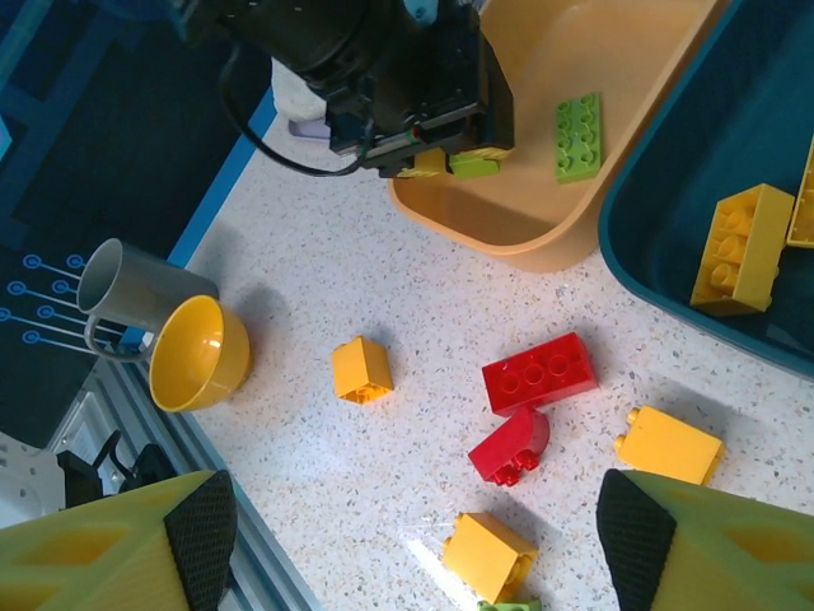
The direction from the green brick seen at <578, 133> to the yellow brick seen at <490, 556> in the image: down or up? -> Down.
As the picture shows it, must the yellow brick seen at <490, 556> be moved right or left so that it lines up with the unmoving gripper? -> Left.
would sliding the gripper to the right take it further from the green brick seen at <578, 133>? -> No.
